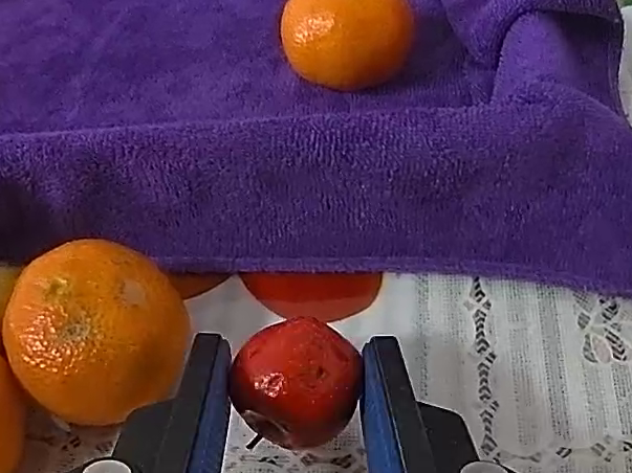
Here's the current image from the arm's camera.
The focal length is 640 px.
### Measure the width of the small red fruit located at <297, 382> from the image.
0.9 inches.

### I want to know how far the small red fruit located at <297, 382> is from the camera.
4.1 inches.

